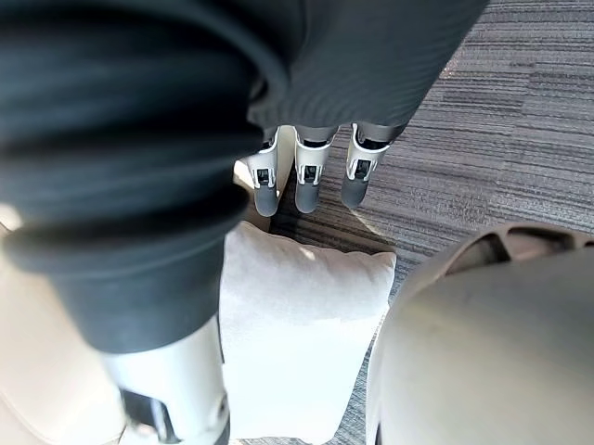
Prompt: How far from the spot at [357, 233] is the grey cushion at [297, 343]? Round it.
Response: 0.27m

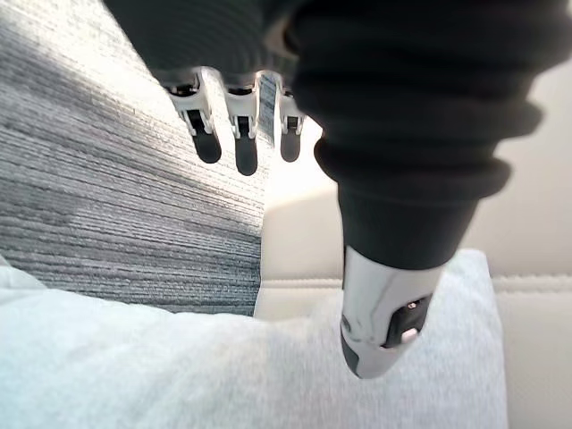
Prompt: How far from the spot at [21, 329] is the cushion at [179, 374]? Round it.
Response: 0.08m

